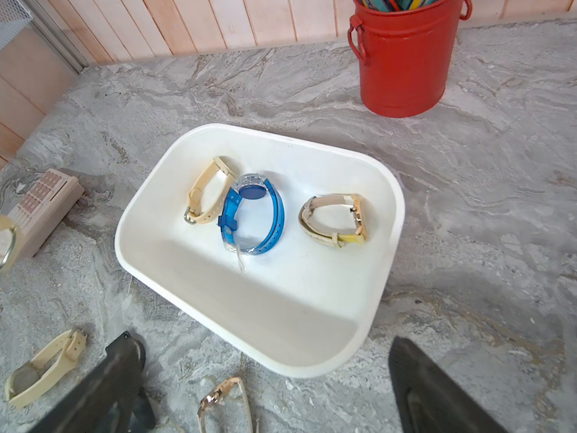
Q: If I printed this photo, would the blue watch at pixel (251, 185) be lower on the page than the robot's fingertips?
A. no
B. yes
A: A
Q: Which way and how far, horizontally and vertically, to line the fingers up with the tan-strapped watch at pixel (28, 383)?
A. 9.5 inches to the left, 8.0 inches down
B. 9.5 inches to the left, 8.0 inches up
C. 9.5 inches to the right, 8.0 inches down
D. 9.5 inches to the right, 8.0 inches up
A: A
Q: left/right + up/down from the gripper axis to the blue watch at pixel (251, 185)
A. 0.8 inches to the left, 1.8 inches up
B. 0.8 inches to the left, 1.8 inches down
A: B
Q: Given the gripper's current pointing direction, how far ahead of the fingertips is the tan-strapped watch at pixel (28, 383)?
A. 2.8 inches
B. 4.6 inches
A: B
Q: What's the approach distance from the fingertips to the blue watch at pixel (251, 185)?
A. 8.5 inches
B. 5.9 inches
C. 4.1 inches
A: A
